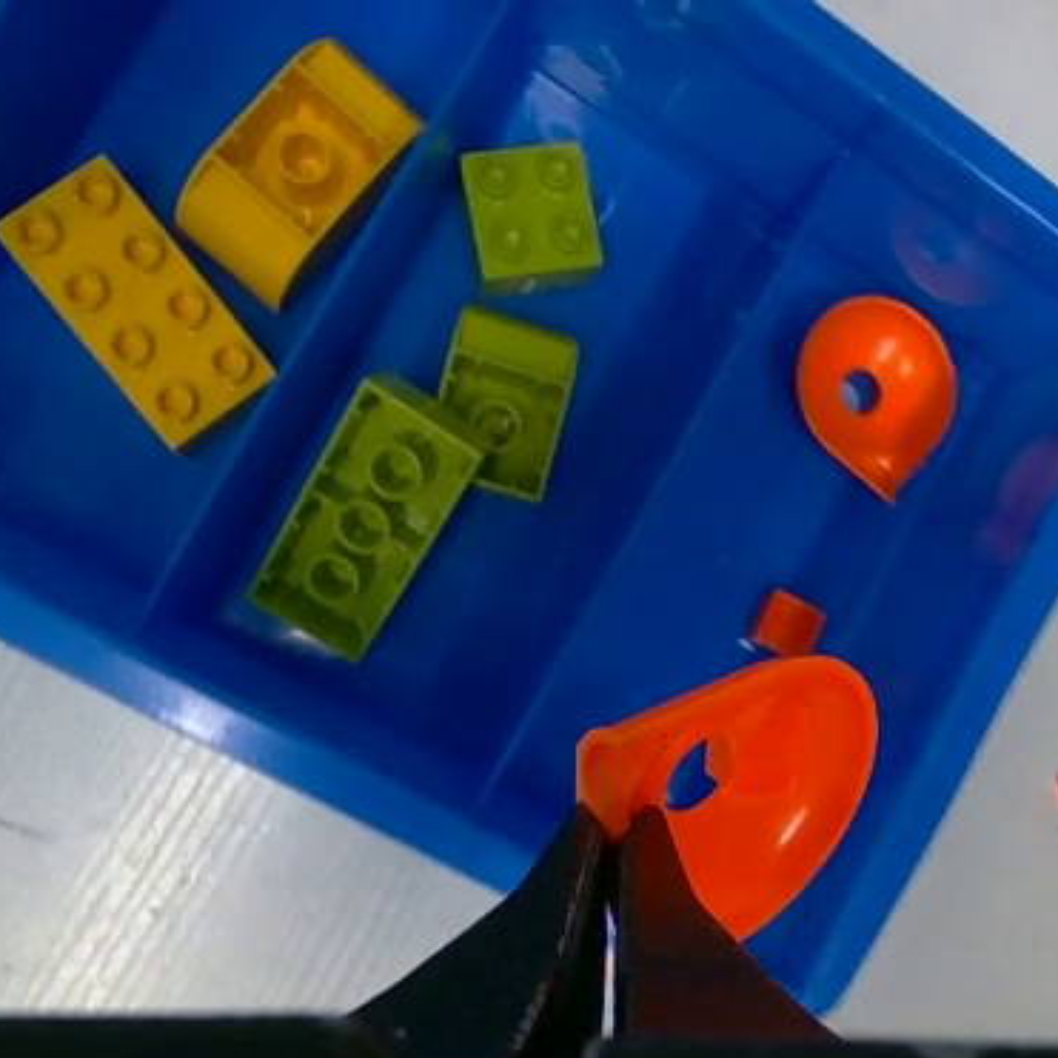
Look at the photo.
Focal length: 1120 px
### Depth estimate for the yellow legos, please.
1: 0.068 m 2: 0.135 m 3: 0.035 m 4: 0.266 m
4

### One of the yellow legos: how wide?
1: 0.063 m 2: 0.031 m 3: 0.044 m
2

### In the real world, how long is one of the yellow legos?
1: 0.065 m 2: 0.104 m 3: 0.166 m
1

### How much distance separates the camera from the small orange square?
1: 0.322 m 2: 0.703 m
1

